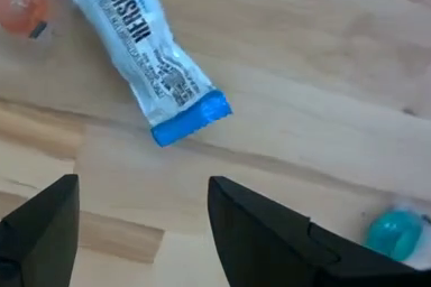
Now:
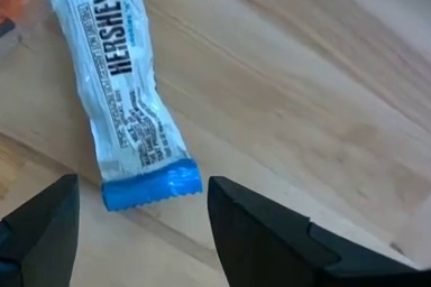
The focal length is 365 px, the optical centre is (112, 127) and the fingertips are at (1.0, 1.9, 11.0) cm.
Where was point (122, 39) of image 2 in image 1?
[137, 9]
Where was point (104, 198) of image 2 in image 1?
[156, 139]
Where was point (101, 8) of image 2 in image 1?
out of view
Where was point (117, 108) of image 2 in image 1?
[148, 68]
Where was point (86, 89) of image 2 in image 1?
[120, 60]
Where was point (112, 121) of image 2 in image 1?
[148, 80]
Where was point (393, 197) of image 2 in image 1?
[399, 70]
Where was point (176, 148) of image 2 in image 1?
[203, 85]
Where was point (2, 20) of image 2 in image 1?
[35, 23]
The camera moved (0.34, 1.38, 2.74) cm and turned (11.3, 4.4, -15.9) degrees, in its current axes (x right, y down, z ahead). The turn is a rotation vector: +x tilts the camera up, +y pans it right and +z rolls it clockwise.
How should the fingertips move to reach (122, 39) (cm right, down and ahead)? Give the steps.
Match in image 1: (137, 9)
Lens distortion: small
Without the rotation = (137, 9) rotated by (-11.3, -4.4, 15.9) degrees = (129, 91)
Parallax in y = 91 - 39 = 52 px
Pixels from centre = 91 - 127 = -36 px
Depth = (focal length * move down - pixels from centre * move ahead) / parallax = (365 * 1.38 - (-36) * 2.74) / 52 = (503.7 - (-98.64)) / 52 = 602.34 / 52 = 11.6 cm
Right of the camera = (x - centre x) * depth / focal length = (122 - 112) * 11.6 / 365 = 0.3 cm
Down from the camera = (y - centre y) * depth / focal length = (39 - 127) * 11.6 / 365 = -2.8 cm
Offset = (right, down, depth) - fingertips = (0.3, -2.8, 11.6) - (1.0, 1.9, 11.0) = (-0.7, -4.7, 0.6) cm
If I closed now, would that point be between the fingertips? no
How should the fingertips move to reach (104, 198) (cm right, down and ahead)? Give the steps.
Match in image 1: (156, 139)
Lens distortion: small
Without the rotation = (156, 139) rotated by (-11.3, -4.4, 15.9) degrees = (114, 219)
Parallax in y = 219 - 198 = 21 px
Pixels from centre = 219 - 127 = 92 px
Depth = (focal length * move down - pixels from centre * move ahead) / parallax = (365 * 1.38 - 92 * 2.74) / 21 = (503.7 - 252.08) / 21 = 251.62 / 21 = 12.0 cm
Right of the camera = (x - centre x) * depth / focal length = (104 - 112) * 12.0 / 365 = -0.3 cm
Down from the camera = (y - centre y) * depth / focal length = (198 - 127) * 12.0 / 365 = 2.3 cm
Offset = (right, down, depth) - fingertips = (-0.3, 2.3, 12.0) - (1.0, 1.9, 11.0) = (-1.3, 0.4, 1.0) cm
If I closed now, would that point be between the fingertips? maybe
